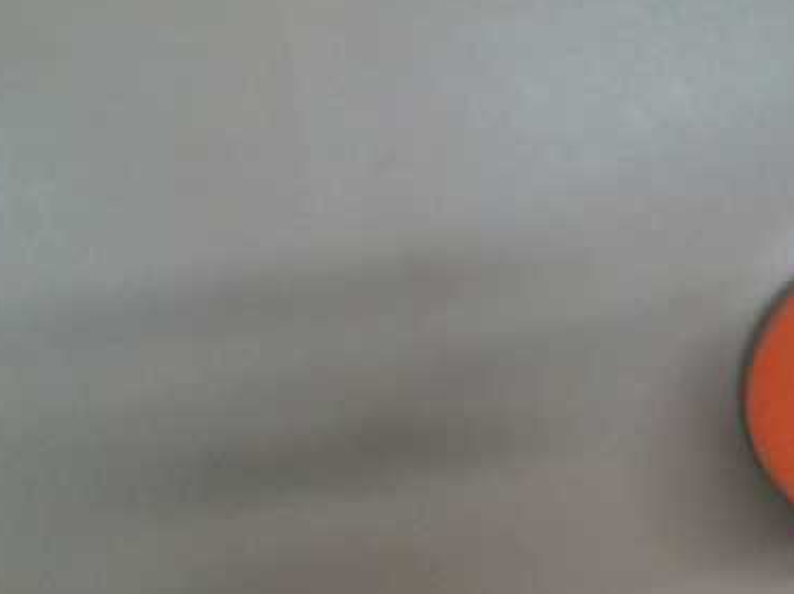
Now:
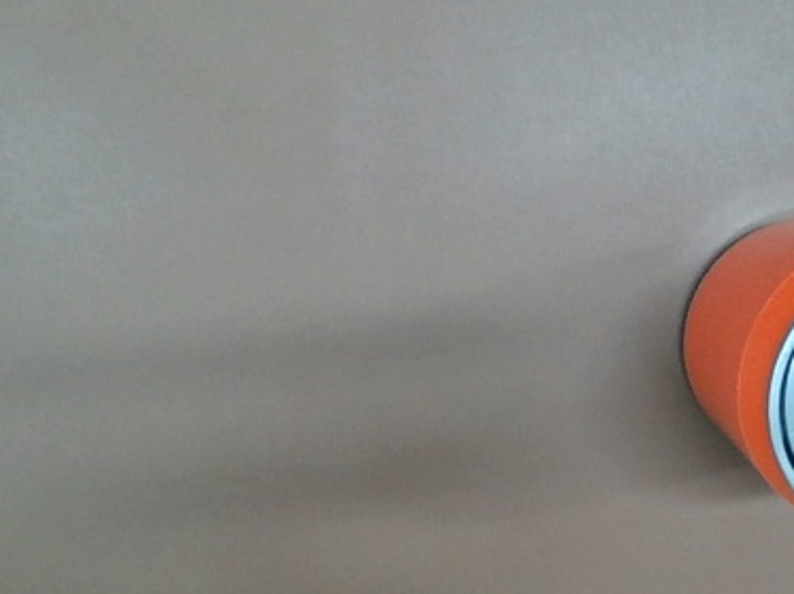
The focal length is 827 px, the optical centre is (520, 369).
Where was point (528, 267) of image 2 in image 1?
[550, 321]
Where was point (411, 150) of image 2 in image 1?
[395, 181]
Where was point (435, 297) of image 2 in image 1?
[434, 363]
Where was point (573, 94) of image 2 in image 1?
[599, 102]
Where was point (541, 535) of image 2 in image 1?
out of view
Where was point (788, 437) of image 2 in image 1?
out of view
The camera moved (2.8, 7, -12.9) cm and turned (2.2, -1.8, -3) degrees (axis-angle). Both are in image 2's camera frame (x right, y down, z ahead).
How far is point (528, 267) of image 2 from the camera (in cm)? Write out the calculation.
Same point in image 1: (550, 321)
Lens distortion: small
With the camera's turn undone = (550, 321) rotated by (-2.2, 1.8, 3) degrees = (578, 355)
Disparity in y = 355 - 267 = 88 px
Pixels from centre = 355 - 369 = -14 px
Depth = (focal length * move down - pixels from centre * move ahead) / disparity = (827 * 7 - (-14) * (-12.9)) / 88 = (5789 - 180.6) / 88 = 5608.4 / 88 = 63.7 cm
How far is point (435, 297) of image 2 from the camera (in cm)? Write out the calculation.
Same point in image 1: (434, 363)
Lens distortion: small
With the camera's turn undone = (434, 363) rotated by (-2.2, 1.8, 3) degrees = (460, 391)
Disparity in y = 391 - 297 = 94 px
Pixels from centre = 391 - 369 = 22 px
Depth = (focal length * move down - pixels from centre * move ahead) / disparity = (827 * 7 - 22 * (-12.9)) / 94 = (5789 - (-283.8)) / 94 = 6072.8 / 94 = 64.6 cm
